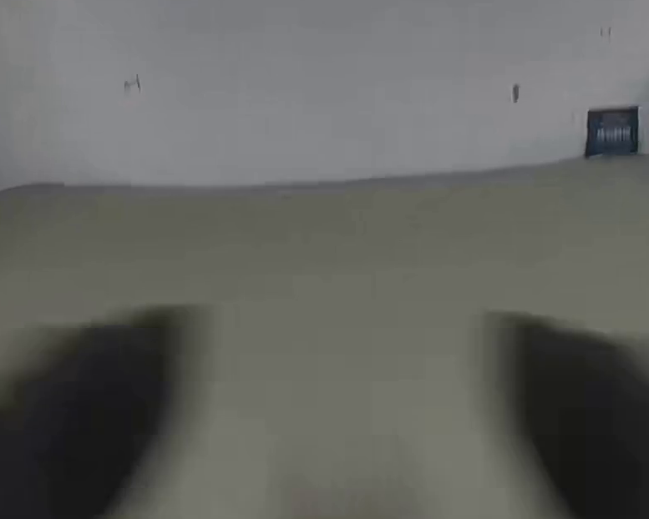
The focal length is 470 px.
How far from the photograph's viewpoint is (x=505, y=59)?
1026 millimetres

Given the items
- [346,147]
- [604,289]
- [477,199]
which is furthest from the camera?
[346,147]

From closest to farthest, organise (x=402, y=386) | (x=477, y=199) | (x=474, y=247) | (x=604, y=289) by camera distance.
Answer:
1. (x=402, y=386)
2. (x=604, y=289)
3. (x=474, y=247)
4. (x=477, y=199)

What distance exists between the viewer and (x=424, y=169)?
1.17 meters

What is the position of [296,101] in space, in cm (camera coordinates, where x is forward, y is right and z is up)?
(108.5, -7.0, 37.5)

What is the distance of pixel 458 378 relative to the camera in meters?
0.53

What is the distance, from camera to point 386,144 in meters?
1.14

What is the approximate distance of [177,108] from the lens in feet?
3.60

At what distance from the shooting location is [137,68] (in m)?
1.05

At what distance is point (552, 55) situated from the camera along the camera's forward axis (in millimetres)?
1018

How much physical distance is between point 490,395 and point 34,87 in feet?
4.15

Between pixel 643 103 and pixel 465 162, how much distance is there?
55.7 centimetres

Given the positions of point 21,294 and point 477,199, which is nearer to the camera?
point 21,294

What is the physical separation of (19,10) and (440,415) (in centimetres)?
131.3

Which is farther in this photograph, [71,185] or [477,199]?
[71,185]

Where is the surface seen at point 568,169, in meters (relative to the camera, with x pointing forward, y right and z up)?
(1.048, 0.597, 0.192)

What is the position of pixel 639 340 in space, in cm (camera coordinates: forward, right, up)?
(52.3, 39.1, -12.9)

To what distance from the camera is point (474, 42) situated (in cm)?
100.8

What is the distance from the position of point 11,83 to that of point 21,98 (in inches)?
2.10

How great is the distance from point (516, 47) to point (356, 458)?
1.00 m

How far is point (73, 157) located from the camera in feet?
3.83

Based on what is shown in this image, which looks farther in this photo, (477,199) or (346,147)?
(346,147)

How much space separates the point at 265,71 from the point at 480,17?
54.2cm
